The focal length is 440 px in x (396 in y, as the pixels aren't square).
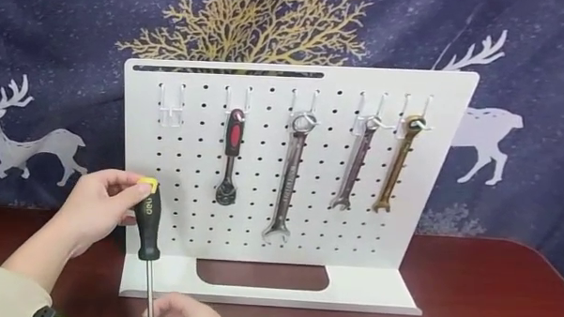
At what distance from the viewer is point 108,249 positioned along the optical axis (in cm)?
60.1

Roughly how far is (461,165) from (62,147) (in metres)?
0.576

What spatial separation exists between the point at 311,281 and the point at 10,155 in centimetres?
46.4

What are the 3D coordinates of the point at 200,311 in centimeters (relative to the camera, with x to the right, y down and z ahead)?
(-7.9, 16.8, 43.2)

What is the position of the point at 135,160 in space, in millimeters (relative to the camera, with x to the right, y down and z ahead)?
(-186, 4, 547)

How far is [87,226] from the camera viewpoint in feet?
1.230

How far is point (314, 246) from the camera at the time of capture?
66.6cm

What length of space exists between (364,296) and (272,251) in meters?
0.134

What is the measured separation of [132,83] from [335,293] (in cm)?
41.6

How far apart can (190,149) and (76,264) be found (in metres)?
0.254

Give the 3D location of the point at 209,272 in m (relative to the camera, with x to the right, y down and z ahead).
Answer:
(-0.103, 0.183, 0.634)

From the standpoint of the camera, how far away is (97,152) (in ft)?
1.903

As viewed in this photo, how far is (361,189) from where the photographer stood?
62.8 cm

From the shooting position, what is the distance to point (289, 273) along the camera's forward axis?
663mm

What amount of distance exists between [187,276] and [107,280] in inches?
4.42

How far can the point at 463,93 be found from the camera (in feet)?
1.871

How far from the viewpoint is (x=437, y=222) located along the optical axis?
791mm

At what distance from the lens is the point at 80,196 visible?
1.283 ft
